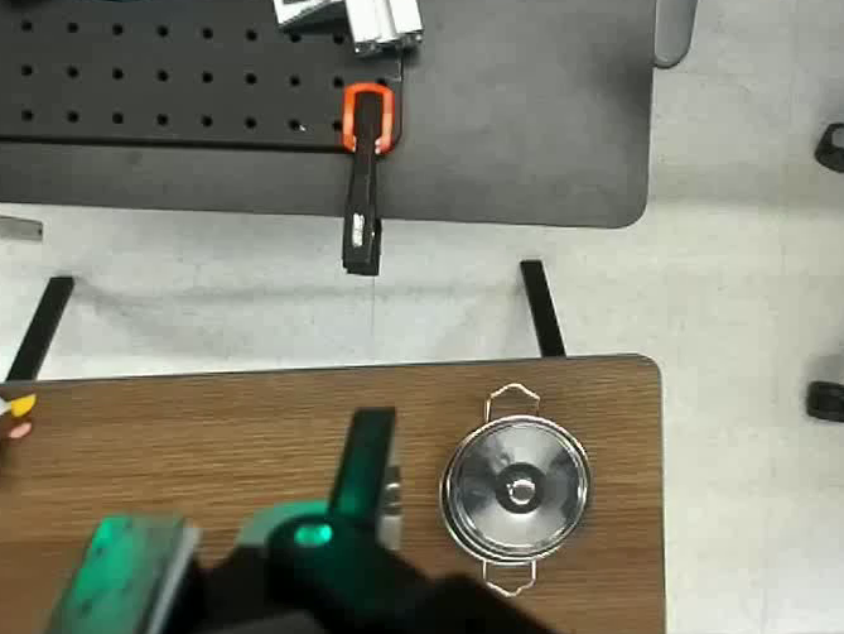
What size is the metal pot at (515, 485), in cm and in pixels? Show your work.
True size ≈ 10.3 cm
Edge pixels: (465, 551), (559, 426)
Size in pixels = √((559 - 465)² + (551 - 426)²) = 156 px
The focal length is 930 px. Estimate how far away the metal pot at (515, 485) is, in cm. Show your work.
Depth = focal length · true size / size in pixels = 930 · 10.3 / 156 = 61.4 cm
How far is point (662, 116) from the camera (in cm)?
131.5
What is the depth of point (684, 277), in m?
1.338
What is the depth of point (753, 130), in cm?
132.8
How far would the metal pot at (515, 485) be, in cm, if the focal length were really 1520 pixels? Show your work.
Depth = focal length · true size / size in pixels = 1520 · 10.3 / 156 = 100.4 cm
